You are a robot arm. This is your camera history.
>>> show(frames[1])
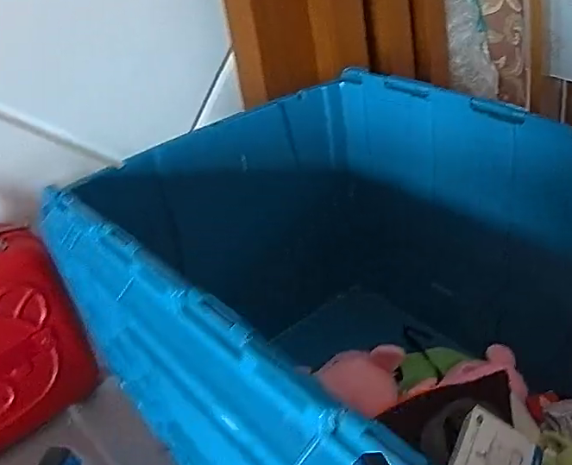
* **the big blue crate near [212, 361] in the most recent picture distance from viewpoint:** 270 mm
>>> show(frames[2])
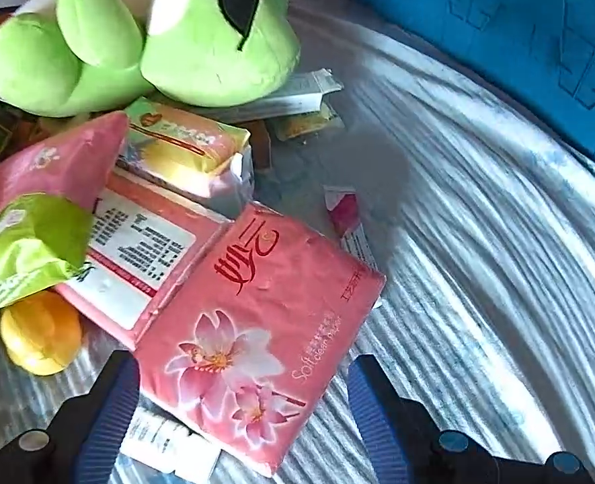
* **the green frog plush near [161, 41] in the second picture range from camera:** 203 mm
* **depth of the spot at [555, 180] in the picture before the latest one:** 466 mm
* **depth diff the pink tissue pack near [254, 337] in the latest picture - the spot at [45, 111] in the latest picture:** -32 mm
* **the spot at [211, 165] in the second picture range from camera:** 220 mm
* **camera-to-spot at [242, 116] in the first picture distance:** 576 mm
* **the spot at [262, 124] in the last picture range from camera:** 298 mm
